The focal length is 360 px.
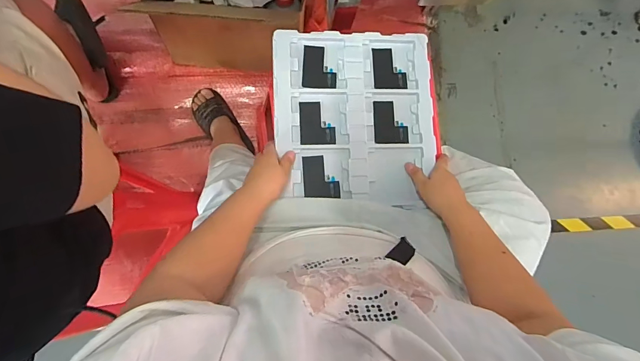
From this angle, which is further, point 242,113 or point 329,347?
point 242,113

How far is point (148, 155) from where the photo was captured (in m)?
1.100

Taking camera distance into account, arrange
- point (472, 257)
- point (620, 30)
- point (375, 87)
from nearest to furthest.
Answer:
point (472, 257), point (375, 87), point (620, 30)

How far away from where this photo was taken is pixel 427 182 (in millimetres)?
573

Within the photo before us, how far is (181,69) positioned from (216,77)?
0.330 feet

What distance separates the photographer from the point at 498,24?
1.247 m

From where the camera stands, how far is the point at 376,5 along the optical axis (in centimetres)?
119.3

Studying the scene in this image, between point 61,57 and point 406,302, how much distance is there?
2.096ft

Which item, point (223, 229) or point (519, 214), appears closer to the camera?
point (223, 229)

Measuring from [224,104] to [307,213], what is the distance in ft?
2.097

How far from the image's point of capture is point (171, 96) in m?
1.076

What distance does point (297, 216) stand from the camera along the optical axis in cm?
58.2

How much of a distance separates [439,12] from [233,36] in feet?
2.494

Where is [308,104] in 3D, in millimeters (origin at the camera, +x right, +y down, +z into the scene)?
(-20, -132, 621)

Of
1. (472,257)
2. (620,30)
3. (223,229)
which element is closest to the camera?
(223,229)

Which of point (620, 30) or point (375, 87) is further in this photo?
point (620, 30)

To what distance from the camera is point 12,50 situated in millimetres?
502

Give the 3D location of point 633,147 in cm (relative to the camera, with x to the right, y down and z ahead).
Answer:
(109.3, -11.5, 123.8)

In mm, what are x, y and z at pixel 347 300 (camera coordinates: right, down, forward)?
(23, 98, 291)

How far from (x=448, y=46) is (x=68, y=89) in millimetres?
1099

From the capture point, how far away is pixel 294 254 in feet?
1.373

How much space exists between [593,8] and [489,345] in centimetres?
155.9

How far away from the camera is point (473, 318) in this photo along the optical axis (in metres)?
0.281
